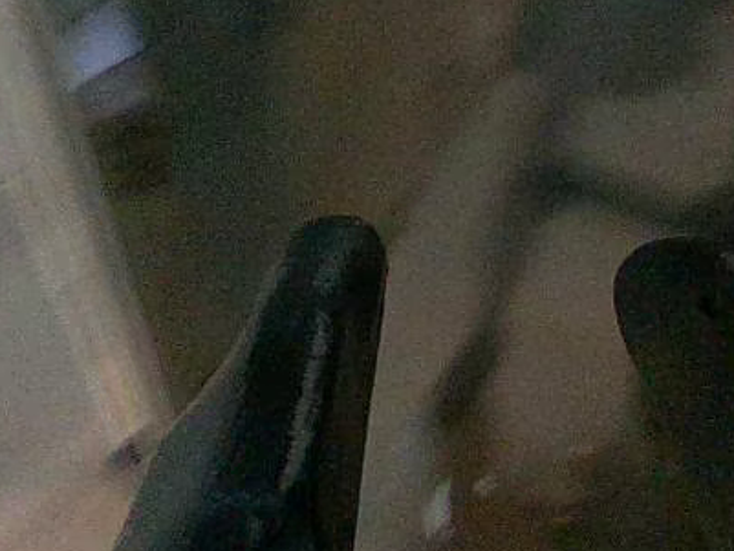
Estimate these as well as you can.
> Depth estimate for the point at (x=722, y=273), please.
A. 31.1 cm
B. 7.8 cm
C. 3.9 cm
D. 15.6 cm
B. 7.8 cm
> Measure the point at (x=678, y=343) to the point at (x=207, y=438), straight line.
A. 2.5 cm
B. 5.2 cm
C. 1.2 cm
B. 5.2 cm
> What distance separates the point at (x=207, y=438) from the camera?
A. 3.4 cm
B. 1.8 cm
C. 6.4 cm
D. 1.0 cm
C. 6.4 cm
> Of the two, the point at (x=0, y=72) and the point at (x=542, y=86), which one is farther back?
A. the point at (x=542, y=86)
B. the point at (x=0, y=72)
B. the point at (x=0, y=72)
